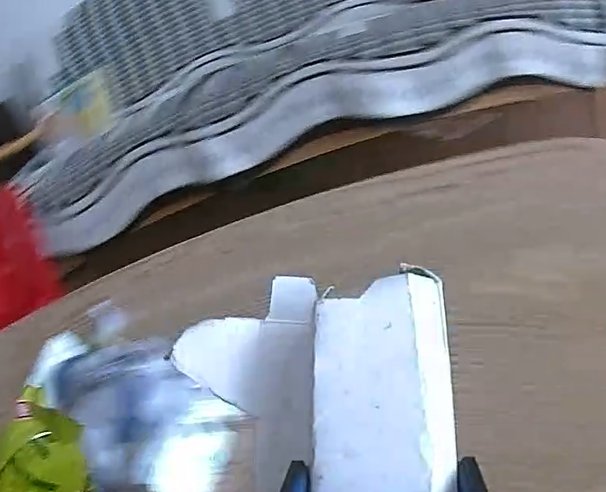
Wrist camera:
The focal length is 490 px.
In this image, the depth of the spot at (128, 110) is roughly 59.7 inches.
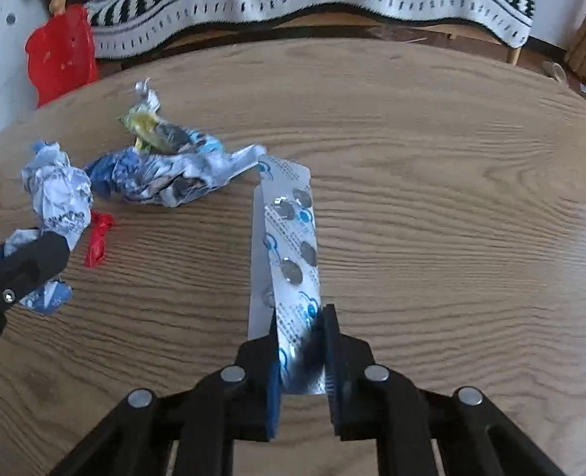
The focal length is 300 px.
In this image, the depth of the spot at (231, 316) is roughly 5.7 inches.
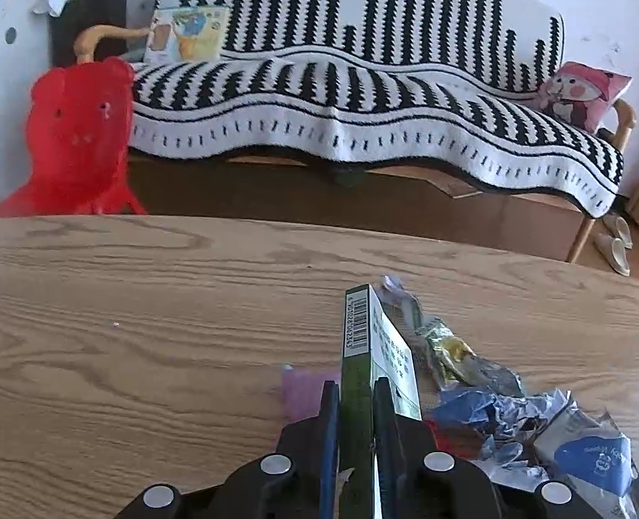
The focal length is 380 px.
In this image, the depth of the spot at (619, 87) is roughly 33.5 inches.
